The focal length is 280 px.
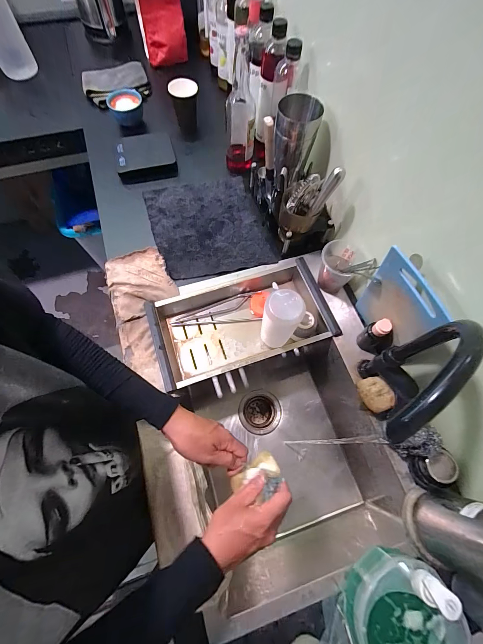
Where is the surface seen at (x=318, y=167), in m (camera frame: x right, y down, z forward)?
(0.176, -0.354, 0.641)

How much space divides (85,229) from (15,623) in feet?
4.17

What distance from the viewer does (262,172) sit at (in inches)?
26.45

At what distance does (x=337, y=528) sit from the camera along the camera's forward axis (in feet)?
1.94

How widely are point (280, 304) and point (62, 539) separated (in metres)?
0.40

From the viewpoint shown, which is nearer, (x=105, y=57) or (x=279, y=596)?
(x=279, y=596)

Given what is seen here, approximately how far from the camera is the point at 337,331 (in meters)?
0.60

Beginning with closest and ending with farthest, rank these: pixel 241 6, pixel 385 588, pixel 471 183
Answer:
pixel 385 588 → pixel 471 183 → pixel 241 6

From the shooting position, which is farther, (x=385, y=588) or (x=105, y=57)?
(x=105, y=57)

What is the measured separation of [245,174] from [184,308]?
0.42m

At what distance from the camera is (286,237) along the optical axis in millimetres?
621

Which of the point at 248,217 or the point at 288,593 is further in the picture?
the point at 248,217

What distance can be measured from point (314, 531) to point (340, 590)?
0.19 metres

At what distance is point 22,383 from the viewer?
251mm

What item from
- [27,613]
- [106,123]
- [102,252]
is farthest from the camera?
[102,252]

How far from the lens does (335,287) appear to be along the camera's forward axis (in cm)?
61.8

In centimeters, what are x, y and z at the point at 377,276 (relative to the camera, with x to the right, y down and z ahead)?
(23.4, -7.8, 48.2)

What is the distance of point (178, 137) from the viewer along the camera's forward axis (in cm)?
83.3

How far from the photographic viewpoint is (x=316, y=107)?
51.4 cm

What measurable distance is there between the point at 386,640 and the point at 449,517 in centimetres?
18.3

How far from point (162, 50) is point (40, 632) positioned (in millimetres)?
1296

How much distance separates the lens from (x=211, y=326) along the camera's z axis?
2.131ft

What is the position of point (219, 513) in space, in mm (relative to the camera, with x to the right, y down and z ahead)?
(-30, 262, 383)
